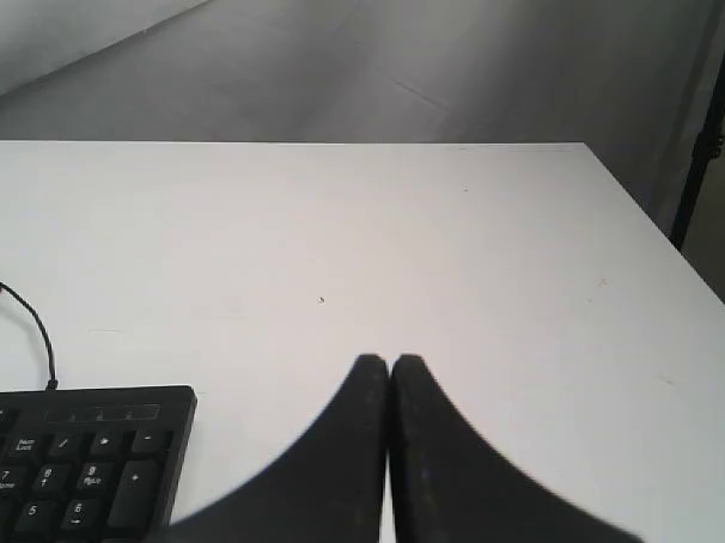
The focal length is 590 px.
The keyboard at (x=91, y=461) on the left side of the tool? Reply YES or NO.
YES.

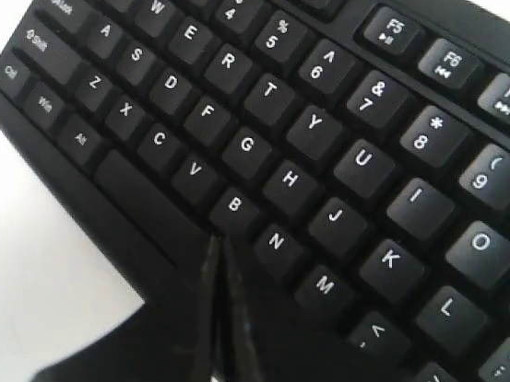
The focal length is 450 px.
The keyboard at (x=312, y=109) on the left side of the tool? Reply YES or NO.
NO.

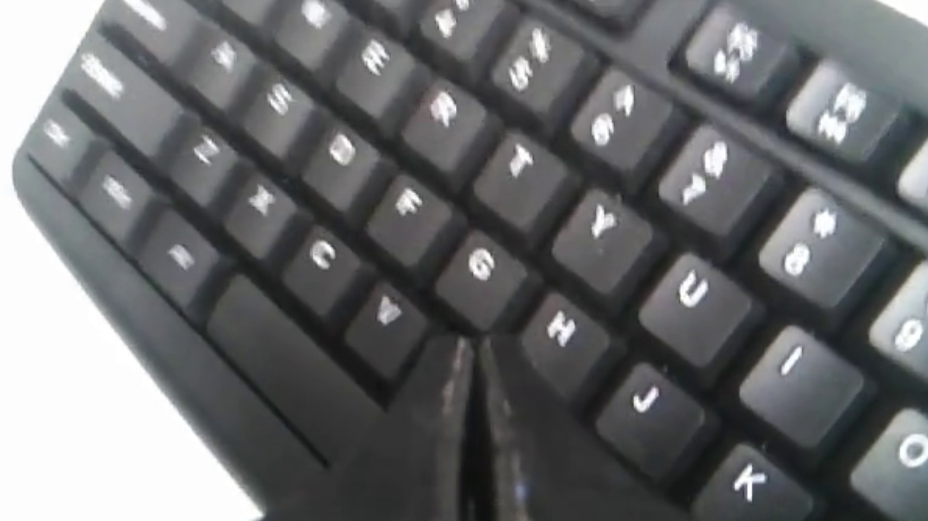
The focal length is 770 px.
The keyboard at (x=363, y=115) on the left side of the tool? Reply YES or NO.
YES.

